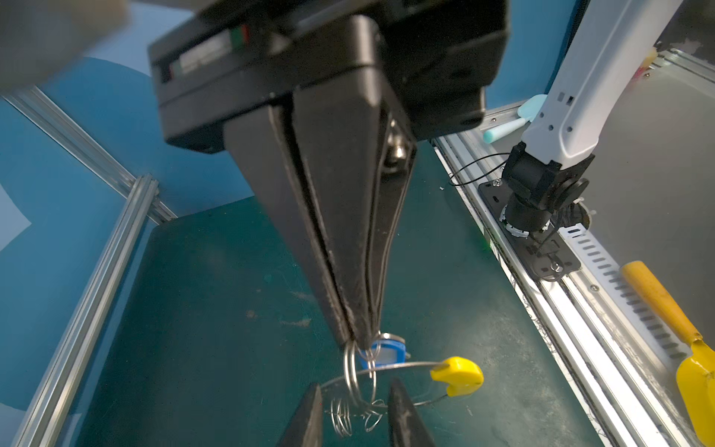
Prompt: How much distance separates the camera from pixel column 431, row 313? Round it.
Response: Roughly 15 in.

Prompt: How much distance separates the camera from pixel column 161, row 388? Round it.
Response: Roughly 16 in.

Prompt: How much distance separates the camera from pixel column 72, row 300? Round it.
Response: Roughly 17 in.

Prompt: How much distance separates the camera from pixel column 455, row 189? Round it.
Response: Roughly 20 in.

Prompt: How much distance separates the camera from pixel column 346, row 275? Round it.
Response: Roughly 3 in.

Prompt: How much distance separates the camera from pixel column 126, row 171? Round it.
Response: Roughly 21 in.

